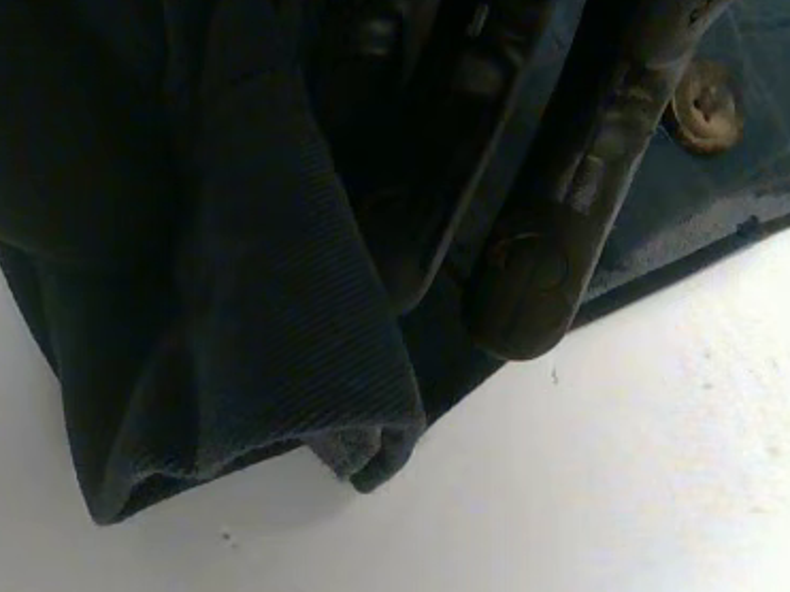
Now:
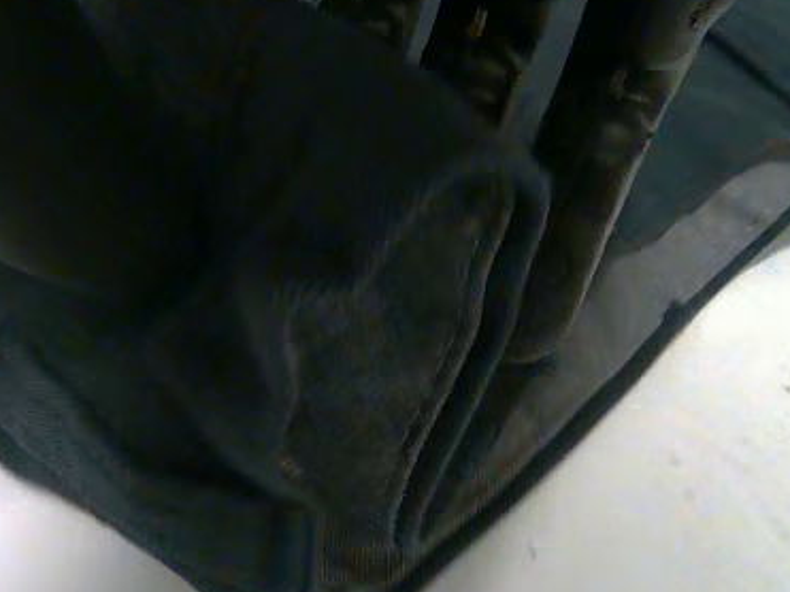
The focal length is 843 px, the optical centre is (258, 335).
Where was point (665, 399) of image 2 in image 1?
[720, 302]
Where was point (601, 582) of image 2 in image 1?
[605, 424]
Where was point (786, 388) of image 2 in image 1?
out of view
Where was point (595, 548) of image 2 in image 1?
[610, 396]
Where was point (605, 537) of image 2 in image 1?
[623, 391]
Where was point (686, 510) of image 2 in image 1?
[699, 398]
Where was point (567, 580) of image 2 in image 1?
[577, 411]
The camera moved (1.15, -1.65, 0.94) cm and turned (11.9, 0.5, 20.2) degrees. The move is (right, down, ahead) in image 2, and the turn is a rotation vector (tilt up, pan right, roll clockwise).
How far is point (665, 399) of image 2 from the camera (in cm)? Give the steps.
Match in image 1: (720, 302)
Lens distortion: small
Without the rotation = (720, 302) rotated by (-11.9, -0.5, -20.2) degrees = (699, 318)
Parallax in y = 318 − 399 = -81 px
Pixels from centre = 318 − 335 = -17 px
Depth = (focal length × move down − pixels from centre × move ahead) ÷ parallax = (843 × (-1.65) − (-17) × 0.94) ÷ (-81) = (-1390.95 − (-15.98)) ÷ (-81) = -1374.97 ÷ (-81) = 17.0 cm
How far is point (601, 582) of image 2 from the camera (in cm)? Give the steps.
Match in image 1: (605, 424)
Lens distortion: small
Without the rotation = (605, 424) rotated by (-11.9, -0.5, -20.2) degrees = (647, 473)
Parallax in y = 473 − 582 = -109 px
Pixels from centre = 473 − 335 = 138 px
Depth = (focal length × move down − pixels from centre × move ahead) ÷ parallax = (843 × (-1.65) − 138 × 0.94) ÷ (-109) = (-1390.95 − 129.72) ÷ (-109) = -1520.67 ÷ (-109) = 14.0 cm
